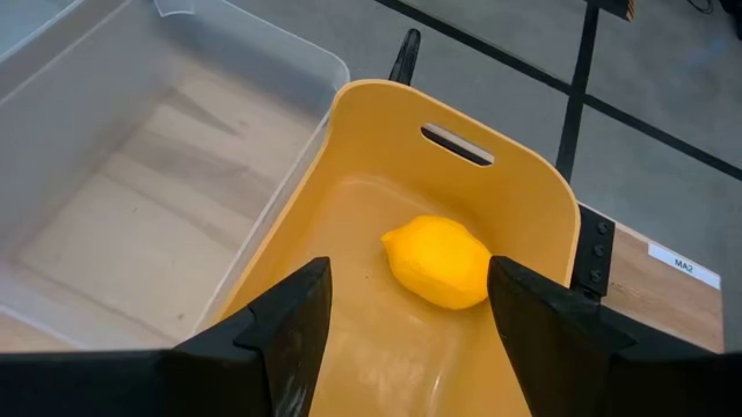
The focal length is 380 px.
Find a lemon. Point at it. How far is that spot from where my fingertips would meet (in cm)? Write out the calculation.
Where the fingertips would meet: pixel (414, 274), depth ~ 10.9 cm
Lemon: pixel (438, 256), depth ~ 20.9 cm
Forward = object depth - fingertip depth = 20.9 - 10.9 = 10.0 cm
Right of the fingertips ~ 2.3 cm
Down from the fingertips ~ 0.7 cm
Distance = sqrt(forward**2 + right**2 + down**2) = sqrt(10.0**2 + 2.3**2 + 0.7**2) = 10.3 cm
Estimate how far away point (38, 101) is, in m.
0.181
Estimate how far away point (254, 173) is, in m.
0.250
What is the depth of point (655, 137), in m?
1.693
